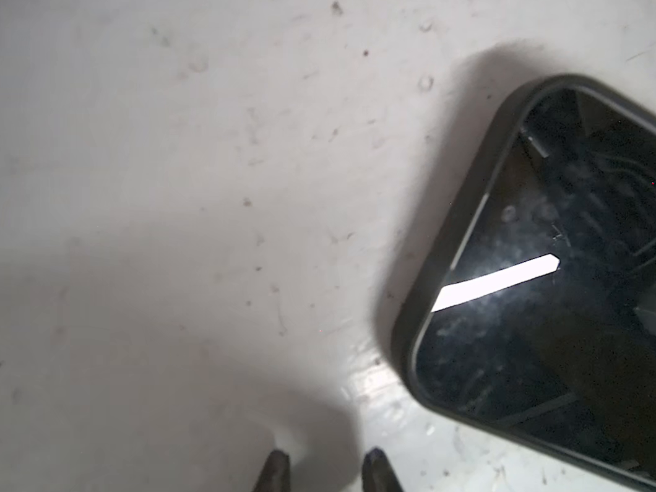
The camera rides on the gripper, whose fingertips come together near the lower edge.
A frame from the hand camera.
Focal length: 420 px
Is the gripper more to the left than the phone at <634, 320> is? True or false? True
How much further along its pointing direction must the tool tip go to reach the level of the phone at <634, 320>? Something like 0.8 in.
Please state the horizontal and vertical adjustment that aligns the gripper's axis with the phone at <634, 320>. Move 3.1 in to the right and 0.9 in up.
